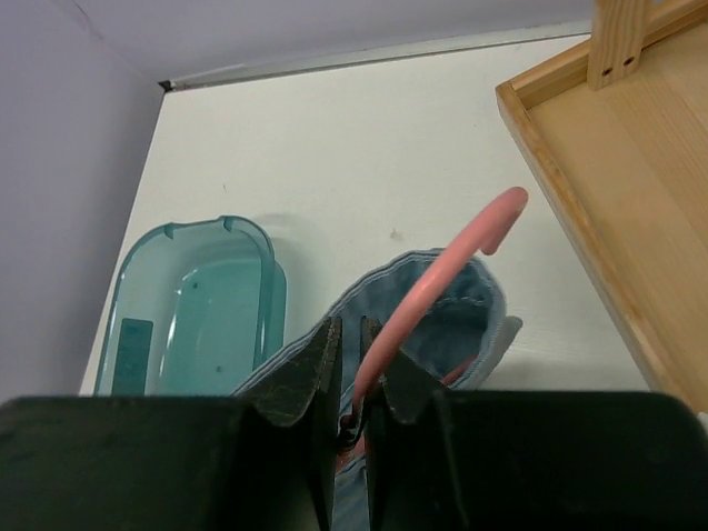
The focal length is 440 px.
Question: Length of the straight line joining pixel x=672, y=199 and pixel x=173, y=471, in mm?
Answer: The distance is about 516mm.

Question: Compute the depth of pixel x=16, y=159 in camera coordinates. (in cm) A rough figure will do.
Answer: Roughly 63cm from the viewpoint.

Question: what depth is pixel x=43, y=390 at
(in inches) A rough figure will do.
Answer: 27in.

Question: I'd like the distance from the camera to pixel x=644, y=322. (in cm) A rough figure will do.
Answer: The camera is 37cm from pixel x=644, y=322.

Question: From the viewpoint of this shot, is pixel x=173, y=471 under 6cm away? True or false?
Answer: True.

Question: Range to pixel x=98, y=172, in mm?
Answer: Close to 744mm.

